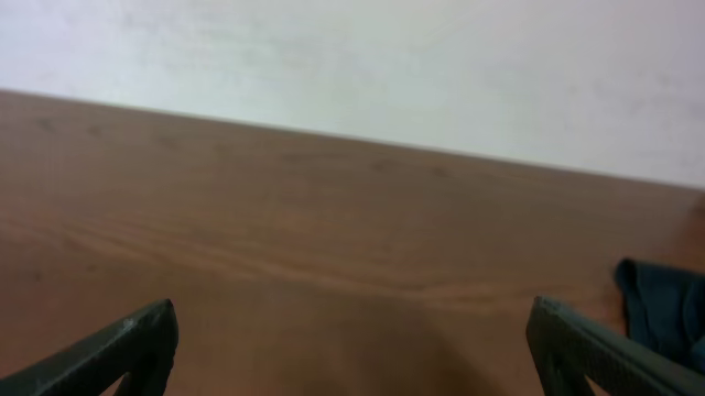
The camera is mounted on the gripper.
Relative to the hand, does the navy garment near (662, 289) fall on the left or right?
Right

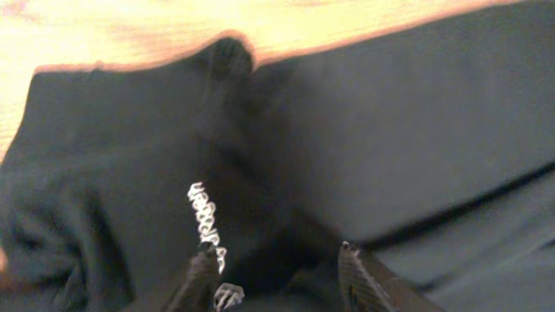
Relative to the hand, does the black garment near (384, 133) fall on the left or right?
Right

